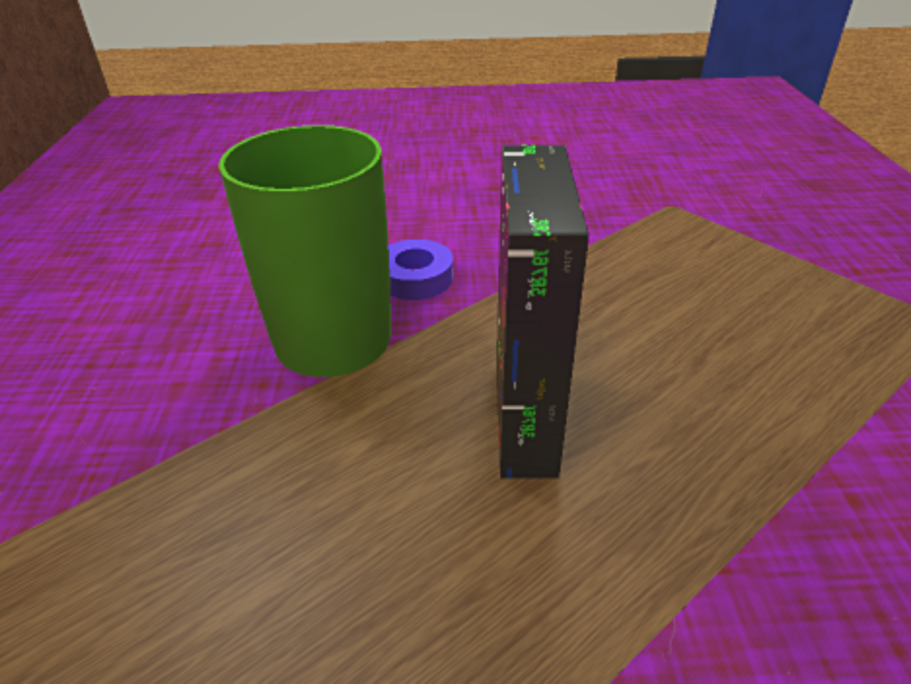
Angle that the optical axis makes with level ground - 39 degrees
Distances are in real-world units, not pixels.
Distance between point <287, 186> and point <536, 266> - 23.3 cm
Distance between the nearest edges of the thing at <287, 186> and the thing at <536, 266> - 7.6 cm
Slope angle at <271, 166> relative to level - 89 degrees
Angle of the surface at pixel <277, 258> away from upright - 1 degree
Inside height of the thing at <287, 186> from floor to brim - 13.7 cm
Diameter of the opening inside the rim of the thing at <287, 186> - 9.1 cm
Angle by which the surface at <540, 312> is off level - 90 degrees
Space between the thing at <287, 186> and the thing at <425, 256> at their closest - 2.2 cm
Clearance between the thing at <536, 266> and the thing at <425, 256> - 10.0 cm
